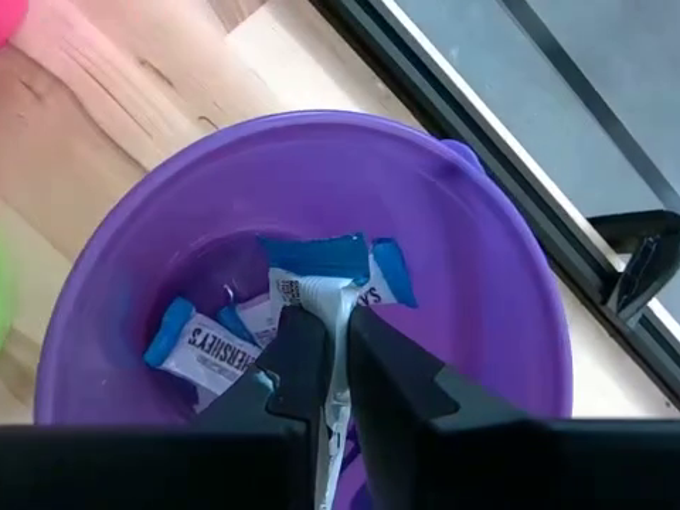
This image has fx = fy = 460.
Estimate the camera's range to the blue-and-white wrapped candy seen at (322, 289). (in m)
0.101 m.
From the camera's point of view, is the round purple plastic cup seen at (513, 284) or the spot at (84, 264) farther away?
The round purple plastic cup seen at (513, 284).
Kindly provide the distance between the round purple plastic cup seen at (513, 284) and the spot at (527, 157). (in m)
0.150 m.
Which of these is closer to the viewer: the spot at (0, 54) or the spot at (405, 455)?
The spot at (405, 455).
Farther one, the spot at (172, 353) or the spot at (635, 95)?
The spot at (635, 95).
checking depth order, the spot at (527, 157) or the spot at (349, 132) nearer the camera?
The spot at (349, 132).
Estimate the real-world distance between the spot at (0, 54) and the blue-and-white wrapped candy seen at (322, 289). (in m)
0.203 m.
